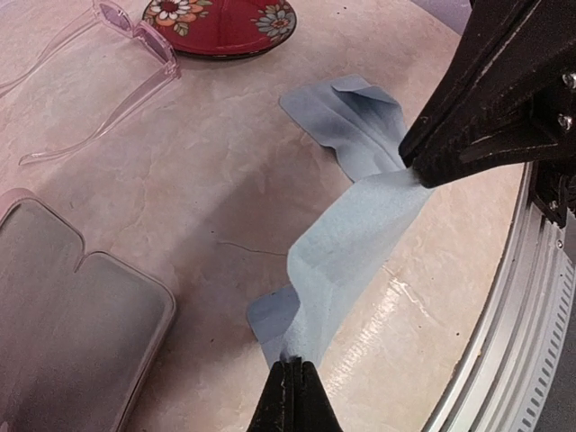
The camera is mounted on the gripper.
The distance from the camera to the point at (422, 58) is 34 cm.
The distance from the camera to the point at (254, 181) is 23 cm.
The direct distance between the point at (104, 188) and the point at (199, 135) works out to 8 cm.
